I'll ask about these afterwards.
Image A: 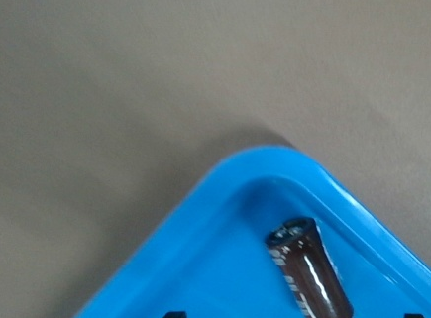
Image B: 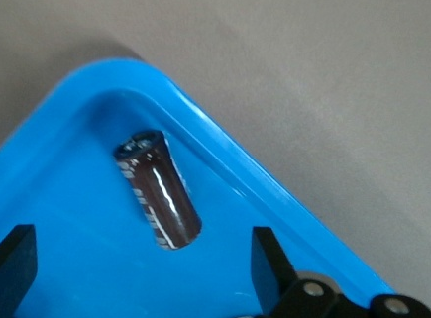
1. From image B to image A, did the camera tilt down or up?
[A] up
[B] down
A
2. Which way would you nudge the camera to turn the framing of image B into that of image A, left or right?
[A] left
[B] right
A
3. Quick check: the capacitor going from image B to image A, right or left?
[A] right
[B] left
A
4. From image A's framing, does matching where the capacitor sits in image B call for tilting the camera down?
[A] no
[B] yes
B
